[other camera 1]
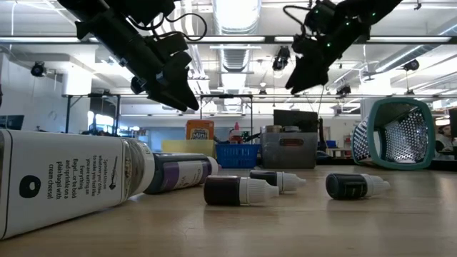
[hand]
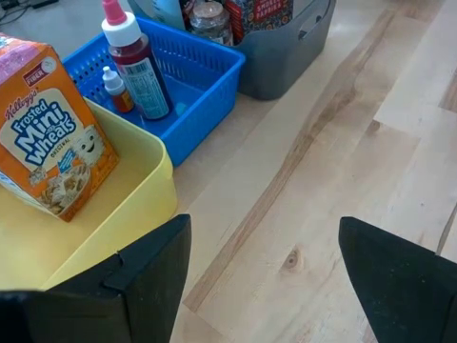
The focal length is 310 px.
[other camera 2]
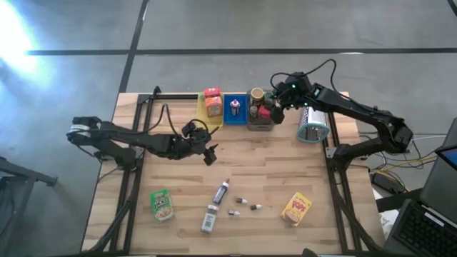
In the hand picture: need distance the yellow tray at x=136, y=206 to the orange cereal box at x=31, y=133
83 millimeters
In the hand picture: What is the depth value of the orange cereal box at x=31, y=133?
201 millimeters
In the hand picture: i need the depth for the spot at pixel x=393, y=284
74 millimeters
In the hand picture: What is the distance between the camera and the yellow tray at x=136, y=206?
196 millimeters
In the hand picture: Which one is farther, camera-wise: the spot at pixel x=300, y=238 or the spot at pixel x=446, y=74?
The spot at pixel x=446, y=74
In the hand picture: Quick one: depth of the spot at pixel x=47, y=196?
227 millimeters
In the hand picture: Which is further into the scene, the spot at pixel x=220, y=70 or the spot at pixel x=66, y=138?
The spot at pixel x=220, y=70
